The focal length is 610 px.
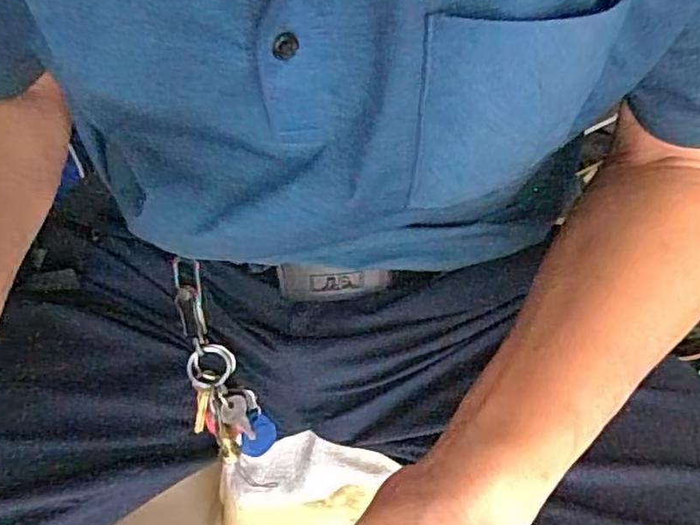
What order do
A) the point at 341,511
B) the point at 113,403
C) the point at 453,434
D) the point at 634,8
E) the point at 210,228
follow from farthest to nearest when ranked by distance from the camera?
the point at 341,511, the point at 113,403, the point at 210,228, the point at 453,434, the point at 634,8

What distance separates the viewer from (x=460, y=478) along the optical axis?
0.788ft

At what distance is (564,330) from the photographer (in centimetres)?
28.1

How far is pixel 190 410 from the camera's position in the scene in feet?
1.449

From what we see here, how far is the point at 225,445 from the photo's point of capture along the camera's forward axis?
1.457 ft

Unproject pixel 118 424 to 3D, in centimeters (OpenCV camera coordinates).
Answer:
(-15.5, 10.9, 40.8)

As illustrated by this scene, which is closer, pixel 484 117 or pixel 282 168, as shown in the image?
pixel 484 117

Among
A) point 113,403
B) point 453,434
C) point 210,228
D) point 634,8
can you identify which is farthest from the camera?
point 113,403

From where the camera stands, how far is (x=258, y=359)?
42.4 cm

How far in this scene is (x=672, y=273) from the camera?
11.44 inches

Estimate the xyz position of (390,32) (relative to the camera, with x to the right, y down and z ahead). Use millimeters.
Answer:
(15, -85, 223)

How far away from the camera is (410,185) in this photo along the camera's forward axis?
0.267 metres

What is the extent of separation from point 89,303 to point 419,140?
282 millimetres

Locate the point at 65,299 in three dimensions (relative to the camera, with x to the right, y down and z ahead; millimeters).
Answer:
(-191, 25, 409)

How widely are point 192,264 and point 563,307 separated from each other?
0.824 ft

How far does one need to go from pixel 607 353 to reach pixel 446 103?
0.441 ft

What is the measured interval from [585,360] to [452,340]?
0.152 metres

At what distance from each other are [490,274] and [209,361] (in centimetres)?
20.9

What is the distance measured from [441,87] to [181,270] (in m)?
0.260

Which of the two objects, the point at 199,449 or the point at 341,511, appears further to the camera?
the point at 341,511

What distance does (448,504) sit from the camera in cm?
23.0

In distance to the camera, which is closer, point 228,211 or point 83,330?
point 228,211

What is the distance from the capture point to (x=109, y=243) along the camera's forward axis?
1.456 feet
